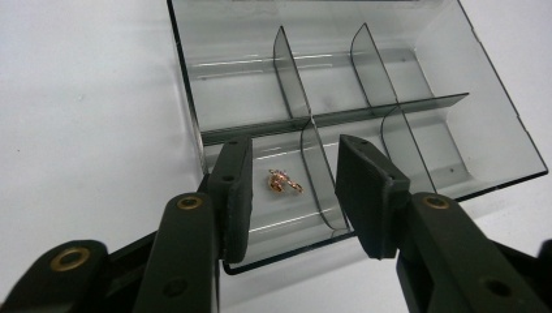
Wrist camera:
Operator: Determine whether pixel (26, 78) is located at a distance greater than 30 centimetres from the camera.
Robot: no
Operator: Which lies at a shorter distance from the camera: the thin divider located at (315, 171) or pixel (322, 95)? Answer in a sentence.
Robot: Out of the thin divider located at (315, 171) and pixel (322, 95), closest to the camera is the thin divider located at (315, 171).
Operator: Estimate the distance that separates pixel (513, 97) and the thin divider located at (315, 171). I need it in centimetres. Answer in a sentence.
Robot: Measured in 3D, the distance from pixel (513, 97) to the thin divider located at (315, 171) is 20.5 centimetres.
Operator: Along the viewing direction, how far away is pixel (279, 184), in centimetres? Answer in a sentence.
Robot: Pixel (279, 184) has a depth from the camera of 15.4 centimetres.
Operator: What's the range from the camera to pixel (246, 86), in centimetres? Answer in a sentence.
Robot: In this image, the depth of pixel (246, 86) is roughly 17.4 centimetres.
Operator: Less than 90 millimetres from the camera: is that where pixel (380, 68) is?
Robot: no
